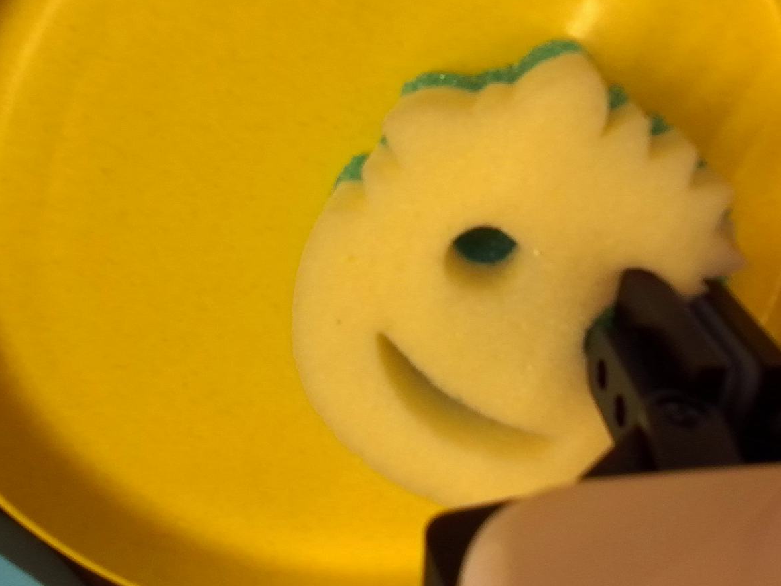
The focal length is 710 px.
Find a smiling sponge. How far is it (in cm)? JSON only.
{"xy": [525, 190], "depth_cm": 13.8}
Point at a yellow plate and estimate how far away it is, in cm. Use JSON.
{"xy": [113, 125], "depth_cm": 17.0}
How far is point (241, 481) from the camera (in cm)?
23.1
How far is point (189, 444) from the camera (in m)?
0.22
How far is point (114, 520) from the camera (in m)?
0.23
